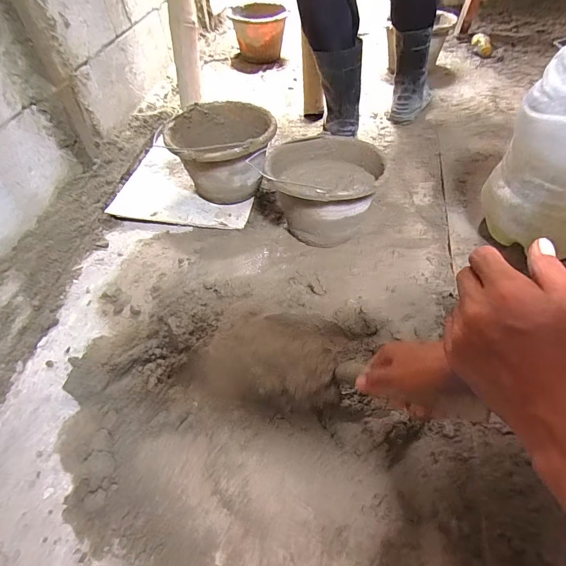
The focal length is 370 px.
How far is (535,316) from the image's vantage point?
0.777 ft

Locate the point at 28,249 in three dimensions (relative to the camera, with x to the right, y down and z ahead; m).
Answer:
(-0.511, -0.068, 0.753)

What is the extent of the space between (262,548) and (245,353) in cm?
24.5

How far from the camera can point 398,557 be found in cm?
46.1

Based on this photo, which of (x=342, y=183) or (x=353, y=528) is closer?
(x=353, y=528)

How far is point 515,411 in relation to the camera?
9.54 inches

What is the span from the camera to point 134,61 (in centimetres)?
109.5

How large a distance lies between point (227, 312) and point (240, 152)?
0.341m

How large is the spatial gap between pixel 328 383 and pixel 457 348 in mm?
244

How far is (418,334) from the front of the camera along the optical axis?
0.663 meters

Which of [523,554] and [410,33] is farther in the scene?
[410,33]

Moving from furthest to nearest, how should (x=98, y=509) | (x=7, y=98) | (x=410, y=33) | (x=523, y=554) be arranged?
1. (x=410, y=33)
2. (x=7, y=98)
3. (x=98, y=509)
4. (x=523, y=554)

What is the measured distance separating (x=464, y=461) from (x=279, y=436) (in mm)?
260

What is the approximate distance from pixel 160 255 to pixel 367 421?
1.763 feet

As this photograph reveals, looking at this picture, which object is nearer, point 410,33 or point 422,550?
point 422,550

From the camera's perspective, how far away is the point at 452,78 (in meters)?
1.317

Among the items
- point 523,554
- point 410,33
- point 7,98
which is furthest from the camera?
point 410,33

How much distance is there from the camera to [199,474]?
1.748 ft

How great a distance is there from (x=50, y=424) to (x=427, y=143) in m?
1.062

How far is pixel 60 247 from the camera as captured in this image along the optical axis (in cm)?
79.2

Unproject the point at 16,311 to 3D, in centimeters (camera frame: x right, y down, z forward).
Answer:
(-49.4, 5.3, 69.3)

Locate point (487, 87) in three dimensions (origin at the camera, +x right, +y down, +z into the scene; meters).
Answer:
(0.667, -0.639, 1.221)

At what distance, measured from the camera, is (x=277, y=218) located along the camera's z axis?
0.876 m
